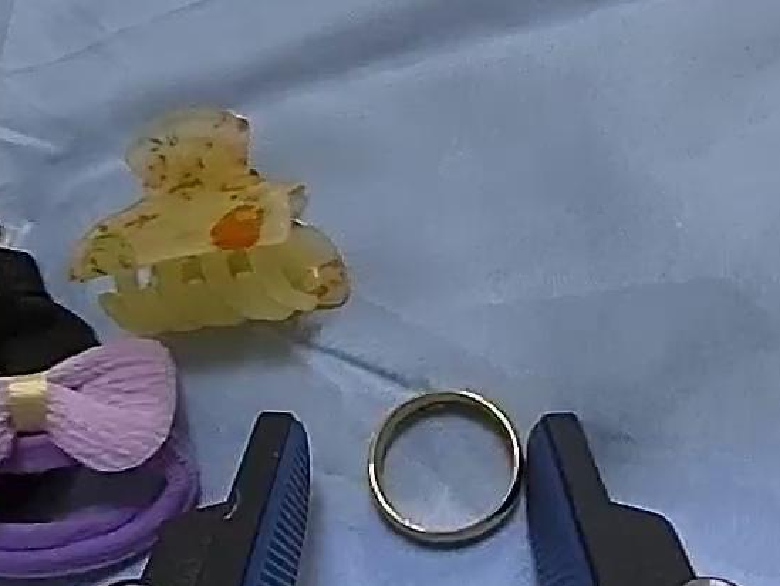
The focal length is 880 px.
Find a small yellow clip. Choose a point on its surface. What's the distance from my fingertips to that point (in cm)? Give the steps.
Where the fingertips would meet: at (417, 458), depth ≈ 12.9 cm
Small yellow clip: at (215, 248), depth ≈ 13.2 cm
Forward = object depth − fingertip depth = 13.2 − 12.9 = 0.3 cm
Right of the fingertips ≈ -3.1 cm
Down from the fingertips ≈ -3.2 cm
Straight-line distance = √(forward² + right² + down²) = √(0.3² + (-3.1)² + (-3.2)²) = 4.5 cm
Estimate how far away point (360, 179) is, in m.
0.159
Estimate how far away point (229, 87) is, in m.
0.181
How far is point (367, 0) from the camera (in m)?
0.182
